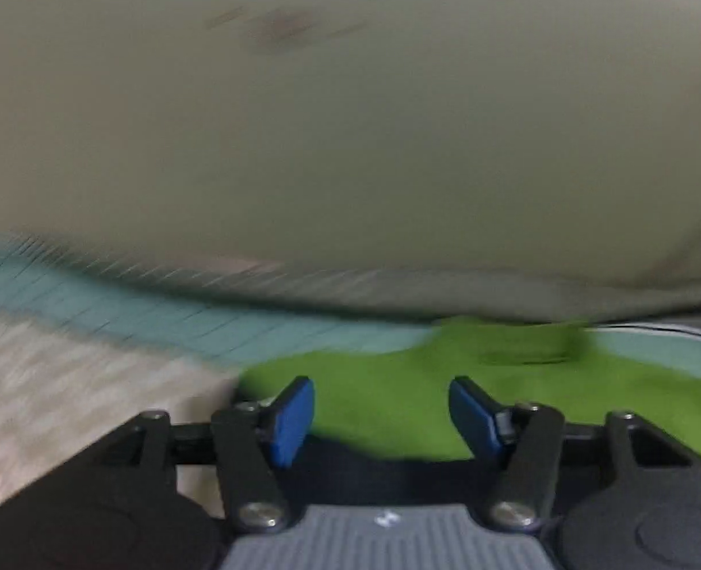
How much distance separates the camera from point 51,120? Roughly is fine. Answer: 27 cm
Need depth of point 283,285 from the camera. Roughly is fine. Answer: 35 cm
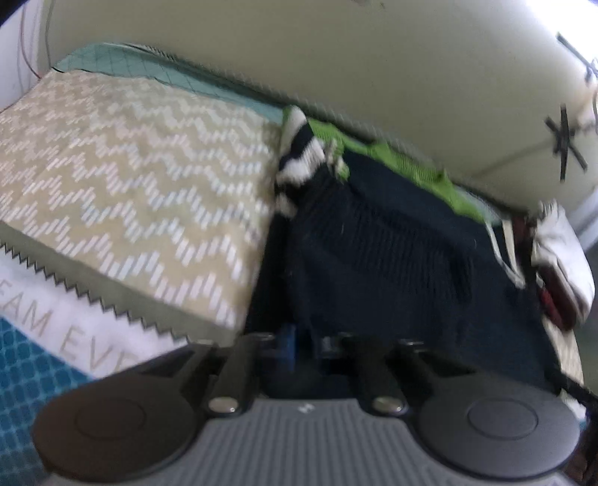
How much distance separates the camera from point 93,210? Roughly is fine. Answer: 17 cm
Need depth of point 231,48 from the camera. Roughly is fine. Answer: 33 cm
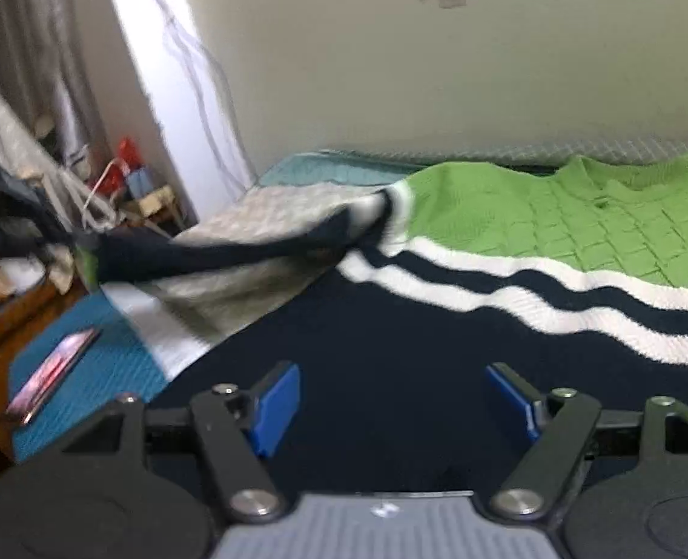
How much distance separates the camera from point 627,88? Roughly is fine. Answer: 31 cm
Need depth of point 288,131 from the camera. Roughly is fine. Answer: 70 cm
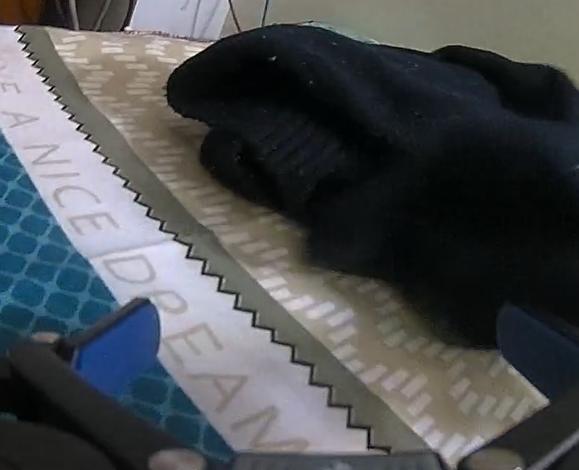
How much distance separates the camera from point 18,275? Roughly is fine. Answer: 17 cm
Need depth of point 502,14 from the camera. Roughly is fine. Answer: 43 cm
